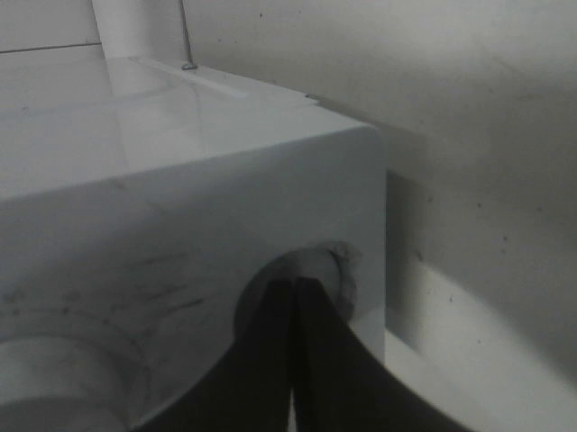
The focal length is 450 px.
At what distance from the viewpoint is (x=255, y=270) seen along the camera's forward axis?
0.353ft

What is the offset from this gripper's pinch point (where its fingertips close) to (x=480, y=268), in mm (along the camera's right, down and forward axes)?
(51, -13, 0)

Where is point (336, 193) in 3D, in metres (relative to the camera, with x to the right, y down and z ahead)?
(0.012, -0.001, 0.112)

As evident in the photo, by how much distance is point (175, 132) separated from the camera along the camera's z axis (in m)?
0.116

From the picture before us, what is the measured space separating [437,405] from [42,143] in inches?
5.67

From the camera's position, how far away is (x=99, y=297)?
9.2 cm

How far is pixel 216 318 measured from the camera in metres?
0.107

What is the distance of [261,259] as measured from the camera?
0.352 ft

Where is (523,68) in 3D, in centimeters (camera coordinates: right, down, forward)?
(5.0, -2.7, 9.6)

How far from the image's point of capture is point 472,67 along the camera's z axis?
0.352 feet

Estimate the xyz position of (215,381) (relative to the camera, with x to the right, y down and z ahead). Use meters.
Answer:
(-0.012, 0.029, 0.073)

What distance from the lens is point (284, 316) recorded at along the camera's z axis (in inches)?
3.80

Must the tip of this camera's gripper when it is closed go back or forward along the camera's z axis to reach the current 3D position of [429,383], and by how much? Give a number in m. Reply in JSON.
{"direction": "forward", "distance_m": 0.034}

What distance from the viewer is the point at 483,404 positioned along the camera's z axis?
132 mm

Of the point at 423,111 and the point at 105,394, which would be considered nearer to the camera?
the point at 105,394

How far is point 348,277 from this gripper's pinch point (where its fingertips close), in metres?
0.019

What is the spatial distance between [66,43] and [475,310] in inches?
33.41

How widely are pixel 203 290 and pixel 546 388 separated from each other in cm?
8.6

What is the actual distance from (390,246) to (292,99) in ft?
0.196

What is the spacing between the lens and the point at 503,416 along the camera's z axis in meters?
0.126

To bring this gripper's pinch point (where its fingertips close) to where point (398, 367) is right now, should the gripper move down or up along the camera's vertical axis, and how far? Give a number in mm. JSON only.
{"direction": "down", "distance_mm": 30}

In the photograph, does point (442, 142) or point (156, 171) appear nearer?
point (156, 171)

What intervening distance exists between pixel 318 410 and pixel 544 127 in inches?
2.88
